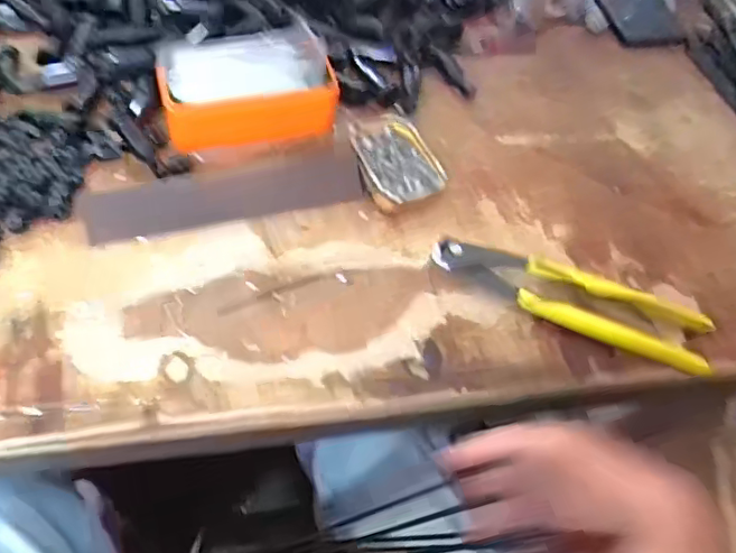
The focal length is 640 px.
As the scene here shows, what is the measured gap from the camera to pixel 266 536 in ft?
3.77

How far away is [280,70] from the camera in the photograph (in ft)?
1.77

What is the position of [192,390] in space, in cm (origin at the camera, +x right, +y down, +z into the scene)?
(-11.7, 7.6, 41.2)

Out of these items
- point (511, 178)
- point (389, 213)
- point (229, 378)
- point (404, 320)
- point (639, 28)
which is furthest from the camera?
point (639, 28)

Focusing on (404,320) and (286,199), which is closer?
(404,320)

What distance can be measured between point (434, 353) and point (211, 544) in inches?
33.90

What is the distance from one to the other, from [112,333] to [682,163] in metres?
0.53

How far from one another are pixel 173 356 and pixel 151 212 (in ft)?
0.47

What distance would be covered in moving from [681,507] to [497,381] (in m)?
0.20

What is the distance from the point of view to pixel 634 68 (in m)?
0.71

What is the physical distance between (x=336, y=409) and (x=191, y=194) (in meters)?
0.23

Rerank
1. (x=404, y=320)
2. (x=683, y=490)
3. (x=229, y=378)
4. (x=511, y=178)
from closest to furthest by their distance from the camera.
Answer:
(x=683, y=490) < (x=229, y=378) < (x=404, y=320) < (x=511, y=178)

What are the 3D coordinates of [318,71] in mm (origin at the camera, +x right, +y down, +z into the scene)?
(-43, -173, 543)

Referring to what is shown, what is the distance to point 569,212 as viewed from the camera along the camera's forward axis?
56.2 centimetres

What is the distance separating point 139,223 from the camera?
50.2 centimetres

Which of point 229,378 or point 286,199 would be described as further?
point 286,199

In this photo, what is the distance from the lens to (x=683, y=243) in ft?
1.81

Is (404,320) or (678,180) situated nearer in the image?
(404,320)

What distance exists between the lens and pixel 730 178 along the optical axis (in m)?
0.64

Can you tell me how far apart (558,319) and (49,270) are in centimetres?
37.5

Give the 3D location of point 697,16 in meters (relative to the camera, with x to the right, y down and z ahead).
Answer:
(0.368, -0.293, 0.768)

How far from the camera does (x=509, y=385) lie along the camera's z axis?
0.45 meters

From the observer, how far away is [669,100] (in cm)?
67.5
